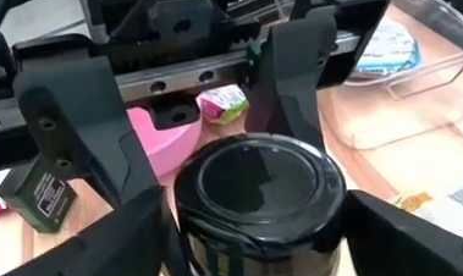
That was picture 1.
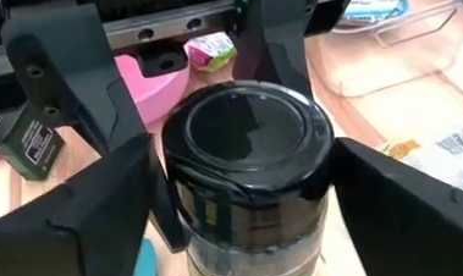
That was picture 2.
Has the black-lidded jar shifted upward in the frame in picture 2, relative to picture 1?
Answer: yes
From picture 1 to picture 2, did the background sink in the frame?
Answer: no
